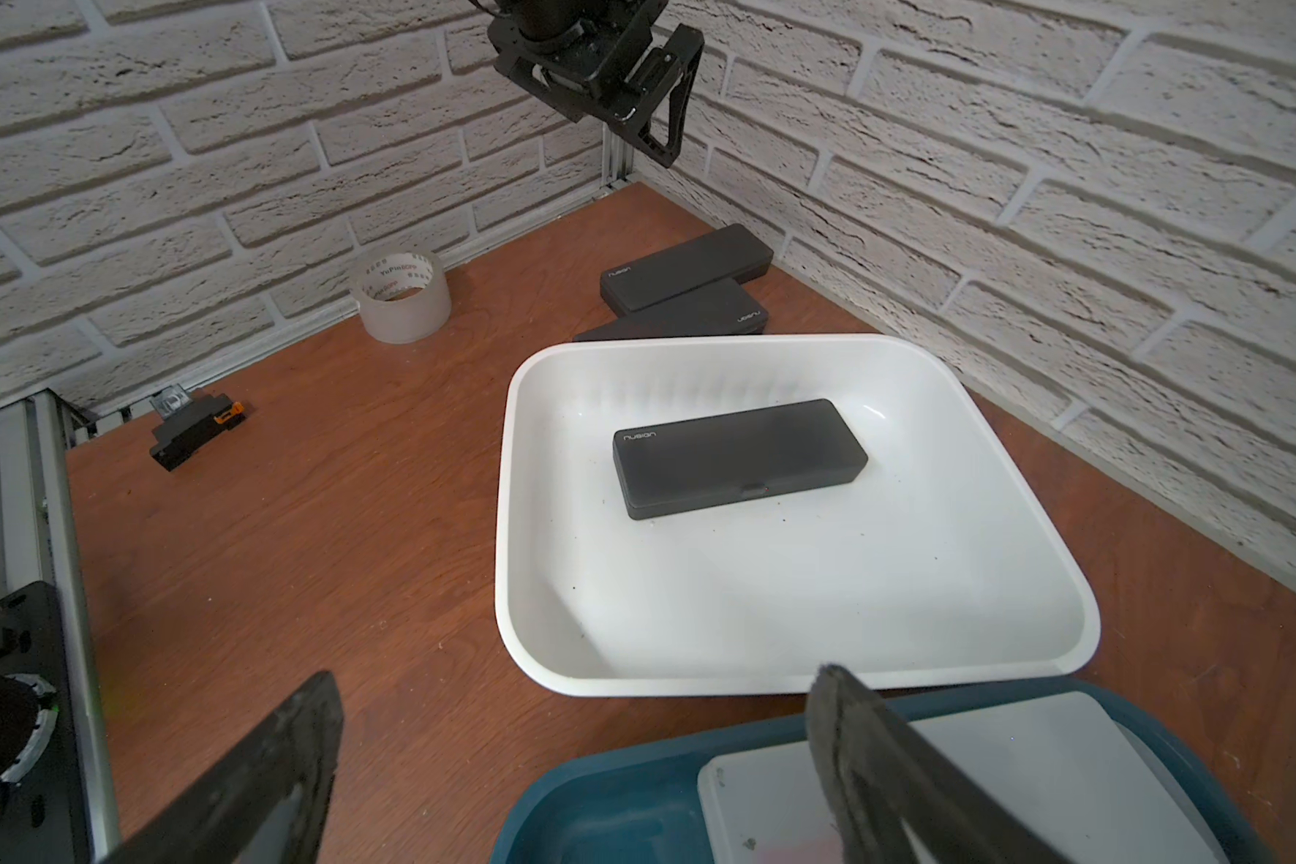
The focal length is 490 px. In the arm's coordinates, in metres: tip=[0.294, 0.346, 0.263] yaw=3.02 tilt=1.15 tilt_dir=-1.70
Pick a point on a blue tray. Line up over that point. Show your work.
Blue tray: pixel (612, 807)
Where the gripper would land: (576, 787)
Gap right in the picture ≈ 0.021 m
Gap up in the picture ≈ -0.004 m
Picture right, in the arm's axes = (cos(yaw), sin(yaw)) = (cos(3.02), sin(3.02)) = (-0.993, 0.121)
Picture up, in the arm's axes = (-sin(yaw), cos(yaw)) = (-0.121, -0.993)
Move = gap right * picture right + gap up * picture up = 0.021 * (-0.993, 0.121) + (-0.004) * (-0.121, -0.993) = (-0.020, 0.007) m
Goal = tip + move = (0.294, 0.346) + (-0.020, 0.007) = (0.274, 0.353) m
Length of the move = sqrt((-0.020)^2 + 0.007^2) = 0.021 m
Lined up before the move (within 0.02 m)? 0.021 >= 0.02, so no
